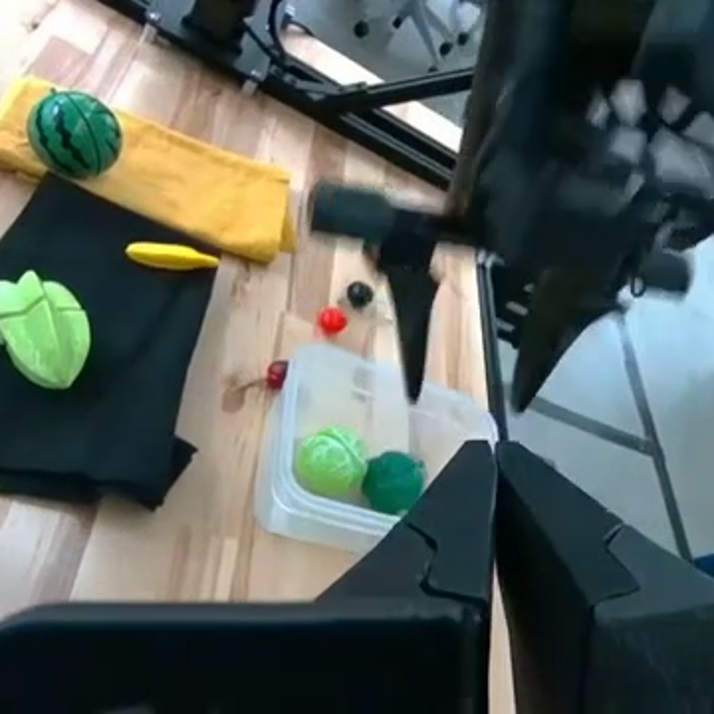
If the end effector travels 100 mm straight along where it's pointed, does it stop short of the black cloth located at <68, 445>?
yep
Would you say the black cloth is left or right of the gripper?
left
Still short of the lime-green toy fruit located at <36, 314> after the jaws advance 120 mm straight ahead?
yep
